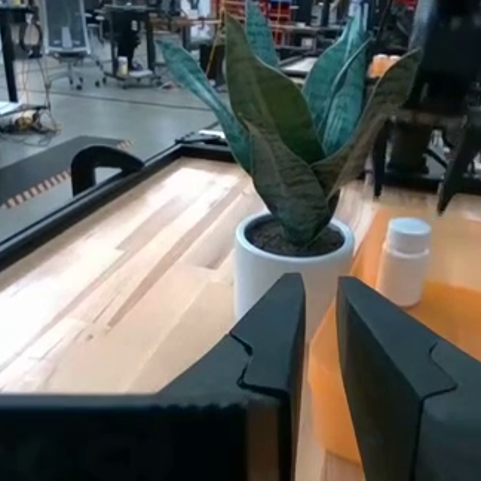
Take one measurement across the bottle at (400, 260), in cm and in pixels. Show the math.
Actual size ≈ 3.7 cm
Opposite edges: (383, 257), (426, 265)
Apparent size = √((426 − 383)² + (265 − 257)²) = 44 px
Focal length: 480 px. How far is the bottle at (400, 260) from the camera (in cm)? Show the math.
Depth = focal length × actual size / apparent size = 480 × 3.7 / 44 = 40.4 cm
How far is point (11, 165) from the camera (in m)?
2.840
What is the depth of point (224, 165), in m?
0.735
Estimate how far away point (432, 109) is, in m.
0.406
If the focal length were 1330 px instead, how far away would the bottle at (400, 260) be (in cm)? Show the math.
Depth = focal length × actual size / apparent size = 1330 × 3.7 / 44 = 111.8 cm
